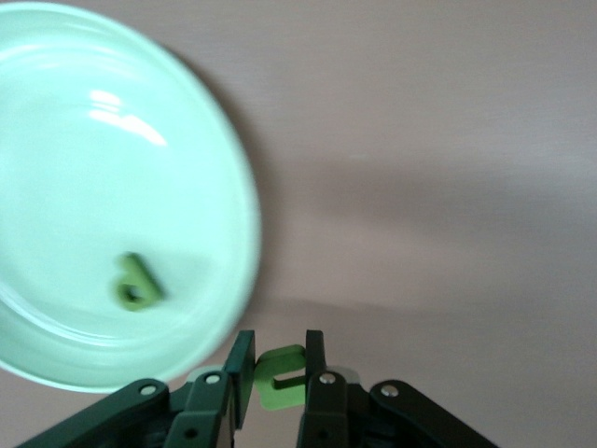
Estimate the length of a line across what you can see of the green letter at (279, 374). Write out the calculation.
True size ≈ 2.5 cm
Edge pixels: (279, 347), (279, 409)
Size in the image = 409 - 347 = 62 px
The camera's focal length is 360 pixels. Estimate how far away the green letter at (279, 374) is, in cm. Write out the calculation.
Depth = focal length × true size / size in the image = 360 × 2.5 / 62 = 14.5 cm
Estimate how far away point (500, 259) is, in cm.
19.6
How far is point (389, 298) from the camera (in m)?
0.206
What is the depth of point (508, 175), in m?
0.185
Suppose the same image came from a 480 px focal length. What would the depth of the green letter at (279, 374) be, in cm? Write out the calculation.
Depth = focal length × true size / size in the image = 480 × 2.5 / 62 = 19.4 cm
